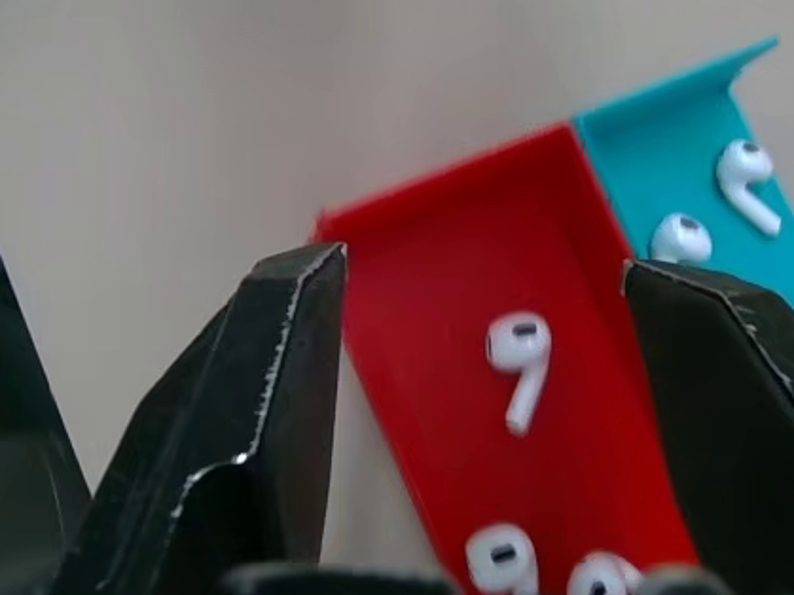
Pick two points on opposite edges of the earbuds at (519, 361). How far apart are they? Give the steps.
Actual size: about 3.1 cm
Opposite edges: (519, 311), (519, 432)
Size in pixels = 432 - 311 = 121 px
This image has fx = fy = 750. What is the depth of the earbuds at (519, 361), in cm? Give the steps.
Distance = focal length * actual size / size in pixels = 750 * 3.1 / 121 = 19.2 cm
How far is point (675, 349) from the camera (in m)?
0.088
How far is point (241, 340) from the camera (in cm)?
6.9
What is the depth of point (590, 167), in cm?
19.2
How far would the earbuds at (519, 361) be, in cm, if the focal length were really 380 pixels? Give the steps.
Distance = focal length * actual size / size in pixels = 380 * 3.1 / 121 = 9.7 cm
